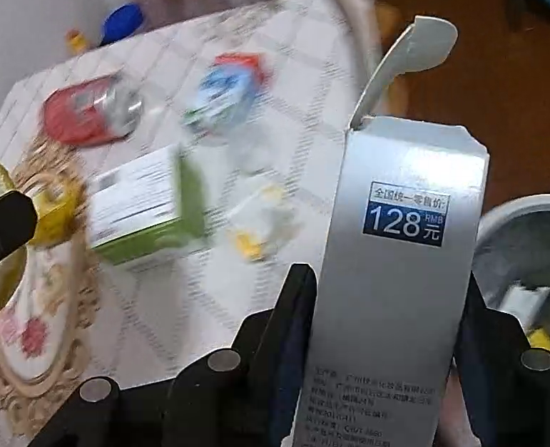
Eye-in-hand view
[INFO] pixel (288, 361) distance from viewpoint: 9 centimeters
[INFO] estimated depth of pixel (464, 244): 9 centimeters
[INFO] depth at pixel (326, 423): 10 centimeters
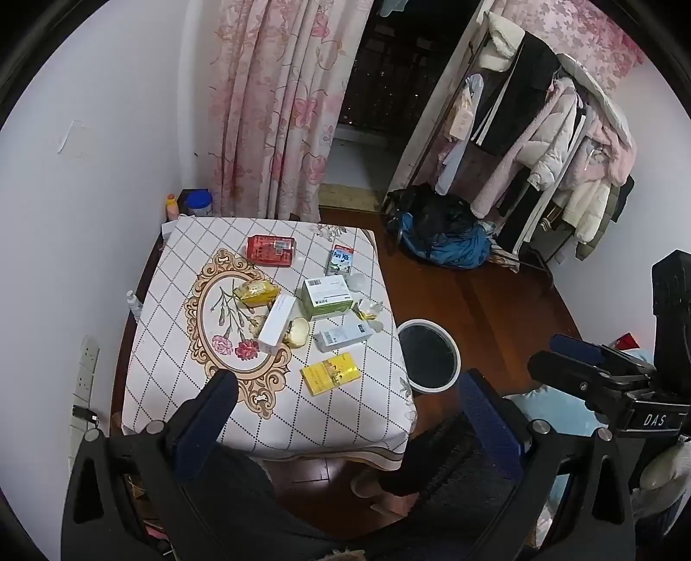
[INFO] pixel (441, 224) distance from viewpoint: 124 centimeters
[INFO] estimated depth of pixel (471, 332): 121 centimeters
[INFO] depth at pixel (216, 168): 94 centimeters
